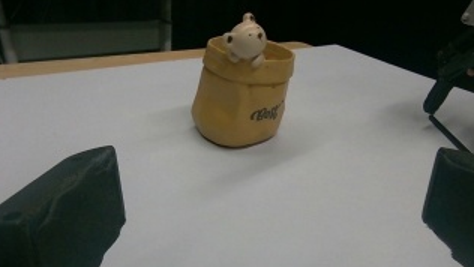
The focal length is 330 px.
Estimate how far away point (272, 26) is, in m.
1.468
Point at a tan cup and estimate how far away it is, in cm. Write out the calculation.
Position in the image: (237, 108)
Opposite edges: (200, 83), (284, 102)
Apparent size = sqrt((284 - 200)^2 + (102 - 83)^2) = 86 px
Actual size: about 7.4 cm
Depth = focal length * actual size / apparent size = 330 * 7.4 / 86 = 28.4 cm
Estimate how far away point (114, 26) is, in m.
1.641
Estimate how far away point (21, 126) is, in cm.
26.9
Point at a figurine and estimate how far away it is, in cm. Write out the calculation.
Position in the image: (245, 41)
Opposite edges: (232, 28), (263, 59)
Apparent size = sqrt((263 - 232)^2 + (59 - 28)^2) = 44 px
Actual size: about 3.2 cm
Depth = focal length * actual size / apparent size = 330 * 3.2 / 44 = 24.0 cm
